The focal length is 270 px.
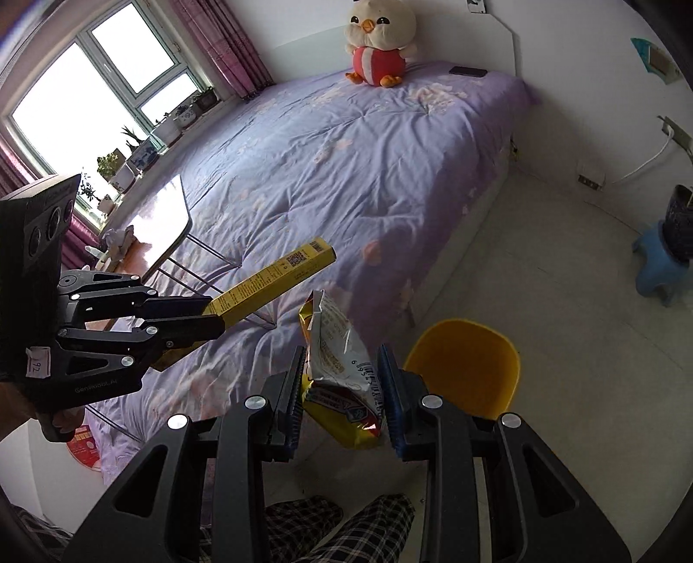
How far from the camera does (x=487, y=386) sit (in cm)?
55.4

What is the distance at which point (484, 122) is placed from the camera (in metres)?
0.562

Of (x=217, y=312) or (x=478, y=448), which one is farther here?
(x=217, y=312)

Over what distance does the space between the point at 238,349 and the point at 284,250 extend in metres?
0.225

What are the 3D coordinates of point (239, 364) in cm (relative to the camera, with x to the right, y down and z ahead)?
(-19.4, 14.5, 44.4)

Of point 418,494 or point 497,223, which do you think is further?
point 497,223

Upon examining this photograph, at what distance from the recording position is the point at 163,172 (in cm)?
148.5

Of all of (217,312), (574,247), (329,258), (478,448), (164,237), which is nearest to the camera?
(478,448)

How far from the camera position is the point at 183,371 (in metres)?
0.487

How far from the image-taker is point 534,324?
2.361 ft

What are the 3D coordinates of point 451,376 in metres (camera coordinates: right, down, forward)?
(0.263, 0.227, 0.598)

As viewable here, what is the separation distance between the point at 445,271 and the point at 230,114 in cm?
189.3

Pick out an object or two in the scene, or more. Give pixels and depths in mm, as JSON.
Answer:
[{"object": "yellow bin", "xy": [466, 364], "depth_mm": 598}]

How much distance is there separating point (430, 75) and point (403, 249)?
0.902 metres

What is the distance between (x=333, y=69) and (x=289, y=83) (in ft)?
1.378

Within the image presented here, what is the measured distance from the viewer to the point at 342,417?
0.081 metres

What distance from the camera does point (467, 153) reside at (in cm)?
53.2

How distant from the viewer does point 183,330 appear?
13.4 cm
